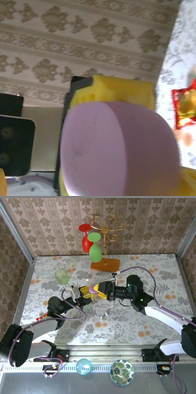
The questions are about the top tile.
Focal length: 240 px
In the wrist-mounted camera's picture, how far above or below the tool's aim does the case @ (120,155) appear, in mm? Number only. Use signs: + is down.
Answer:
-25
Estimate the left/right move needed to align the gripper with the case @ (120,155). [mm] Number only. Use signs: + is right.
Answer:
10
